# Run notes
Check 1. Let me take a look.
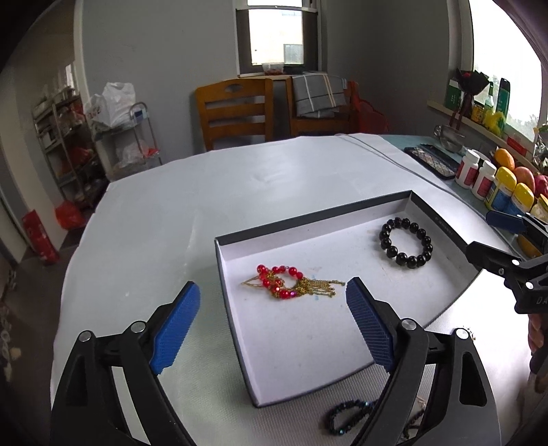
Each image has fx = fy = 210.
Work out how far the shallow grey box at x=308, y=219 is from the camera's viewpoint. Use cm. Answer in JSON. {"result_cm": 24.4}
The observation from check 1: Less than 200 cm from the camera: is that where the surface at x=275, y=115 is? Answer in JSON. {"result": true}
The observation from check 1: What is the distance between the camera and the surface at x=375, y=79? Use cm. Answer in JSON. {"result_cm": 96.7}
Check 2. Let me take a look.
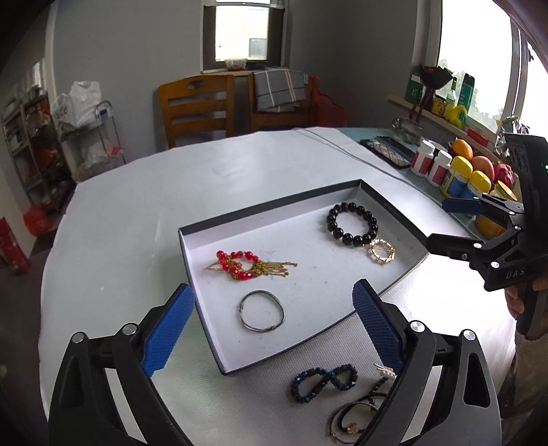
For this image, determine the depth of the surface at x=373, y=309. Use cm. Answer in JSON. {"result_cm": 8.5}
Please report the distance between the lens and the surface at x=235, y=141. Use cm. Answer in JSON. {"result_cm": 50.9}
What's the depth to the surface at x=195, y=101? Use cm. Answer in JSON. {"result_cm": 95.6}
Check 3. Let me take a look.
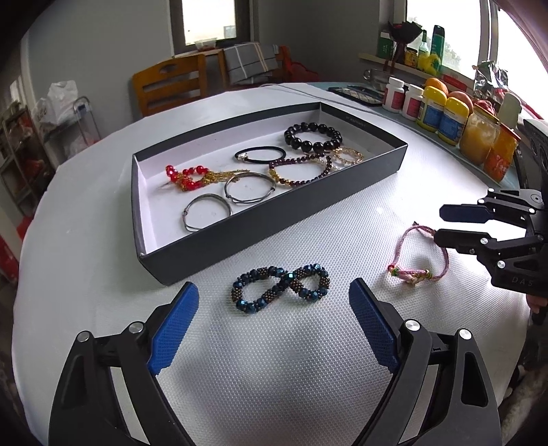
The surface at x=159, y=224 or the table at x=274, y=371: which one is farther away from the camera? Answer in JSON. {"result": "surface at x=159, y=224"}
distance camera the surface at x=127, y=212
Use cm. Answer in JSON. {"result_cm": 19.7}
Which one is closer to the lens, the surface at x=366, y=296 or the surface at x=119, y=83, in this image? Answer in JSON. {"result": "surface at x=366, y=296"}
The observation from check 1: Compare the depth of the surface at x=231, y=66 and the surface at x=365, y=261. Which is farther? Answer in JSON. {"result": "surface at x=231, y=66"}
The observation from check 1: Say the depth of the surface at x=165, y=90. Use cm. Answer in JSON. {"result_cm": 84.9}
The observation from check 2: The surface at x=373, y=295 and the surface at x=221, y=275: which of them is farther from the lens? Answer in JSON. {"result": "surface at x=221, y=275"}
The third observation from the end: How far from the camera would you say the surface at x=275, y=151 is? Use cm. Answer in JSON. {"result_cm": 47.2}
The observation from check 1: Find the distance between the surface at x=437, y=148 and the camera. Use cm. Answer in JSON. {"result_cm": 51.2}
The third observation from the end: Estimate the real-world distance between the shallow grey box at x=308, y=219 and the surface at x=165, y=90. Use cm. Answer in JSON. {"result_cm": 112.8}
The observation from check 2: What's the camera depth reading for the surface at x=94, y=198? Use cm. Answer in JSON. {"result_cm": 33.1}
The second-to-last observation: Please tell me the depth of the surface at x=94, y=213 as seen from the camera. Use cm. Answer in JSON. {"result_cm": 29.9}
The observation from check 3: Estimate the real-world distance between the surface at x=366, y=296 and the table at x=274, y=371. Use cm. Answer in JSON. {"result_cm": 7.0}
